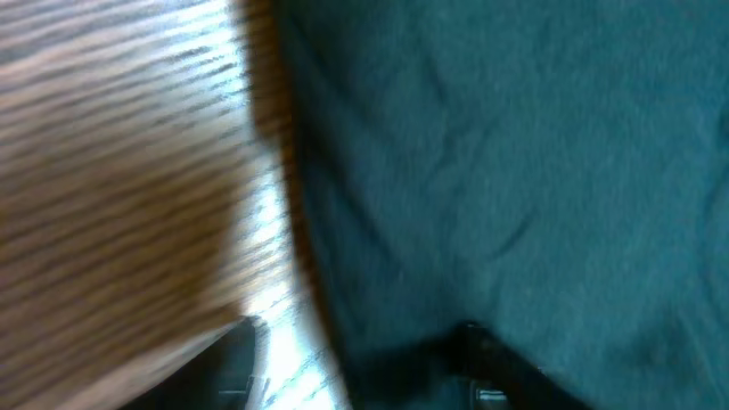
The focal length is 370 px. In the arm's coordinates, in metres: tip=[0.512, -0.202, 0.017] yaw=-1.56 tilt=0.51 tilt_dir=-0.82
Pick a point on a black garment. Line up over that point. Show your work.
Black garment: pixel (515, 121)
Spot straight below the gripper: (346, 318)
Error right in the picture: about 0.053 m
Error up in the picture: about 0.058 m
Picture right, in the arm's axes = (cos(yaw), sin(yaw)) = (cos(-1.56), sin(-1.56)) = (0.011, -1.000)
Picture up, in the arm's axes = (-sin(yaw), cos(yaw)) = (1.000, 0.011)
Move = error right * picture right + error up * picture up = 0.053 * (0.011, -1.000) + 0.058 * (1.000, 0.011) = (0.059, -0.052) m
Goal = tip + move = (0.512, -0.202) + (0.059, -0.052) = (0.571, -0.254) m
Distance to move = sqrt(0.059^2 + (-0.052)^2) = 0.079 m
Lined up before the move (within 0.02 m)? 0.079 >= 0.02, so no
